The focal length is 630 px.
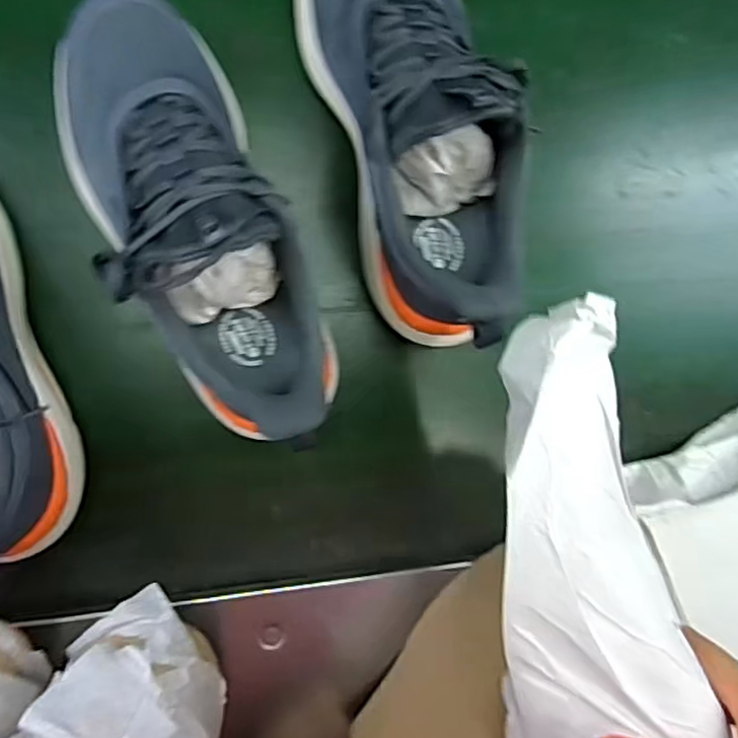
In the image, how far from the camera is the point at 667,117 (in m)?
0.54

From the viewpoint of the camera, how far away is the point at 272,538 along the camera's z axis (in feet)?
1.58

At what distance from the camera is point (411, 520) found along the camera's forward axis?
1.643 ft

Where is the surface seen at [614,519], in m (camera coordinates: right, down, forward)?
(0.104, 0.063, 0.284)

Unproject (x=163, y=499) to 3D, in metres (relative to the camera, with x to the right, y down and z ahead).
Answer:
(-0.154, 0.095, 0.466)

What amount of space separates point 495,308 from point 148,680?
0.29 meters

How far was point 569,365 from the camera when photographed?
0.884ft

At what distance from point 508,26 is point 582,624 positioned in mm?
447

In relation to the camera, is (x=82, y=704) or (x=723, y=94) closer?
(x=82, y=704)

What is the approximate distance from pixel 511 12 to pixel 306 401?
0.37 m

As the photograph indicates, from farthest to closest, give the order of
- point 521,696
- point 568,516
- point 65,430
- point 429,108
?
point 65,430 > point 429,108 > point 521,696 > point 568,516

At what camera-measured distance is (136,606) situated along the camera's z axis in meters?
0.38

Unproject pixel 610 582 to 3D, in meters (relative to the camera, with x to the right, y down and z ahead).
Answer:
(0.101, 0.089, 0.284)

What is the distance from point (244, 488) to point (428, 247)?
228 millimetres

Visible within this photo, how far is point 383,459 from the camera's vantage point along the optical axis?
1.659ft

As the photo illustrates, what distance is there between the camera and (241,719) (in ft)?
1.83

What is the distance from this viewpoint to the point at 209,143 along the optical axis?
0.36m

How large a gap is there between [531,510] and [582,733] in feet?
0.40

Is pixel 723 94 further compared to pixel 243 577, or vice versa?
pixel 723 94

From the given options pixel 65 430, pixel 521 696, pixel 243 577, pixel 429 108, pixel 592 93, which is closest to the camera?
pixel 521 696

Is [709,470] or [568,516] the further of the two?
[709,470]

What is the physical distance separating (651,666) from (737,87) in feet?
1.59

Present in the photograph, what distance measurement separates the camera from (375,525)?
0.50 meters
